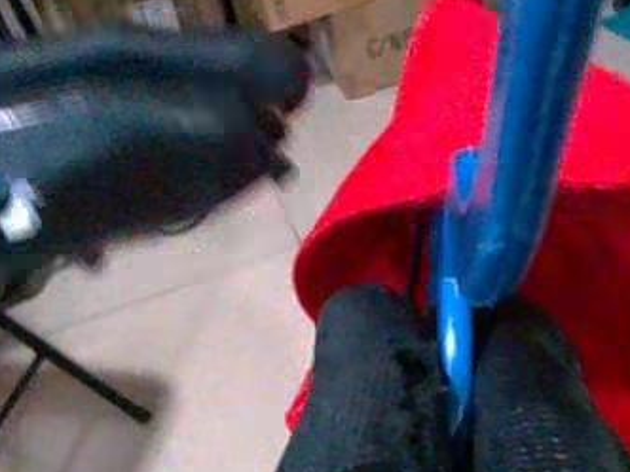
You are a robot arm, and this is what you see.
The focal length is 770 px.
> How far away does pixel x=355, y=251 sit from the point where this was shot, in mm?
Estimated at 112 millimetres.
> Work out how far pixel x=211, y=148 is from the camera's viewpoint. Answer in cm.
I'd say 14.9 centimetres.
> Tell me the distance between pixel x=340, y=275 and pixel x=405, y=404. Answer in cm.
Best guess: 5.1 centimetres.
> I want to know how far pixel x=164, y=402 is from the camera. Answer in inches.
Its depth is about 46.3 inches.
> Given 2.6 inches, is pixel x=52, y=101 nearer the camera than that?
no
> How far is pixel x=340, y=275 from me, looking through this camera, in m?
Roughly 0.115 metres from the viewpoint.
